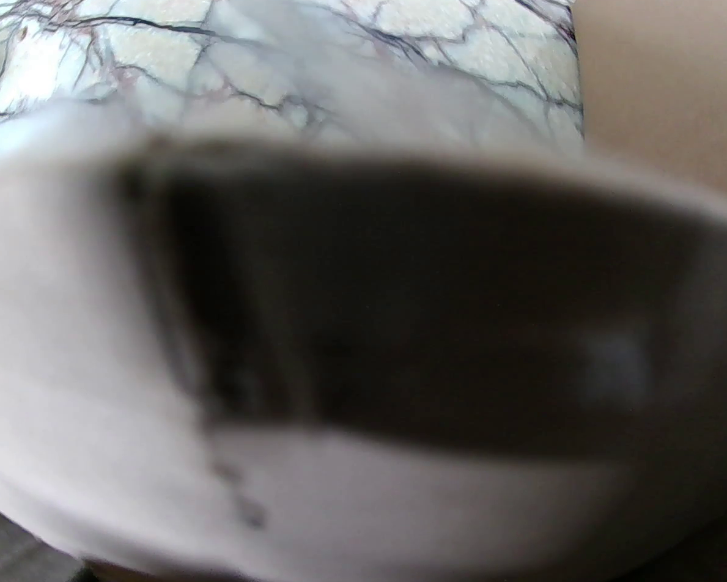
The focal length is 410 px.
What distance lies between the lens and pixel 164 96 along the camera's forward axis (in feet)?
0.586

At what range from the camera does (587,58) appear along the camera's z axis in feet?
0.577

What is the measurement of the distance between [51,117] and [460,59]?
0.241 m

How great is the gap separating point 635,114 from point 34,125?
0.331 metres

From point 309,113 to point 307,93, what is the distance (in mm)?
11

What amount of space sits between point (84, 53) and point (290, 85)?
0.148 metres

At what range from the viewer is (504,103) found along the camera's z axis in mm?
185

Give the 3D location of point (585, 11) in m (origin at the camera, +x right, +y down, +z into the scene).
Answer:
(0.140, -0.166, 0.169)

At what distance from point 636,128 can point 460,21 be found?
11.4cm

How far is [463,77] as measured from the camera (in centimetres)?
18.5

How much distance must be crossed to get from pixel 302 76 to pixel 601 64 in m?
0.160

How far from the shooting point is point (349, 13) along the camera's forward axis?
18.4cm

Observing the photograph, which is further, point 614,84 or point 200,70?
point 200,70

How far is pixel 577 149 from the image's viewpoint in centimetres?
18.6

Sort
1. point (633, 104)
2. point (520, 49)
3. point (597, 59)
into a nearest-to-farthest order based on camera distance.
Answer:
point (633, 104), point (597, 59), point (520, 49)

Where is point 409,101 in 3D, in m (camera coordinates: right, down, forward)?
(0.024, -0.091, 0.183)

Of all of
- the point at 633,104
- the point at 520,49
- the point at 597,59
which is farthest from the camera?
the point at 520,49

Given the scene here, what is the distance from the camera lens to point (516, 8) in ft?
0.621

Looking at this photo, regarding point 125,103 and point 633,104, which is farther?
point 125,103

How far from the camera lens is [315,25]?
0.183 metres

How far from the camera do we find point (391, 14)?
0.185 metres

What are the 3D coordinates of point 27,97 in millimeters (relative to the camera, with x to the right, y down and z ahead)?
(-219, -131, 175)

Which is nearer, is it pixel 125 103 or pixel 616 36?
pixel 616 36
